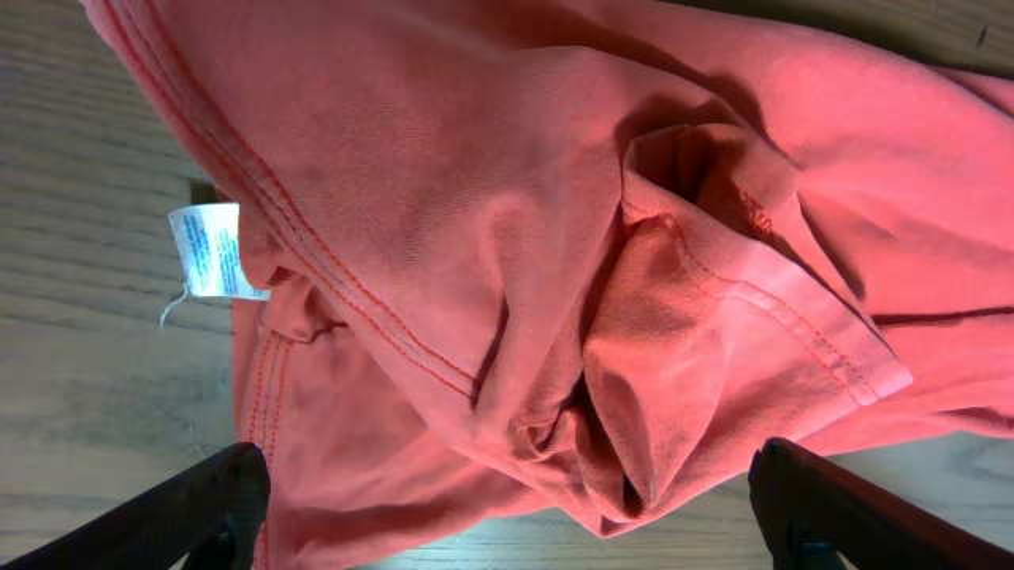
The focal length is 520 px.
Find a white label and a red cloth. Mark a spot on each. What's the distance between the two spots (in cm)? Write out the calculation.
White label: pixel (206, 224), depth ~ 14.8 cm
Red cloth: pixel (625, 227), depth ~ 17.0 cm
Difference across the image ~ 12.6 cm
Depth difference = 17.0 - 14.8 = 2.2 cm
Straight-line distance = sqrt(difference across the image**2 + depth difference**2) = sqrt(12.6**2 + 2.2**2) = 12.8 cm
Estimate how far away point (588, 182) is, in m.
0.159
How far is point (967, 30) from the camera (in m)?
0.180
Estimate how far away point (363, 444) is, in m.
0.189
